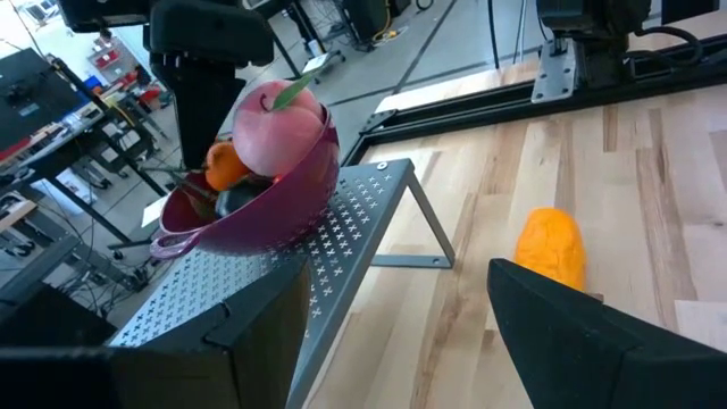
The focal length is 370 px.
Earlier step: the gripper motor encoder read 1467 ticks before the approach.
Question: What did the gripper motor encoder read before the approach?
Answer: The gripper motor encoder read 1467 ticks.

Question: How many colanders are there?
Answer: There is one colander.

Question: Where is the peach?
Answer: In the purple colander

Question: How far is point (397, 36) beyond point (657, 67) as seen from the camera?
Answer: ~12.2ft

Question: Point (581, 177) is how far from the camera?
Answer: ~1.3ft

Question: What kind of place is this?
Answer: It looks like a robotics lab or workshop with a wooden work surface.

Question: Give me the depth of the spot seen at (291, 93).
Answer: ~0.8ft

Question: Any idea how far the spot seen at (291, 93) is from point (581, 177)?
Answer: ~1.0ft

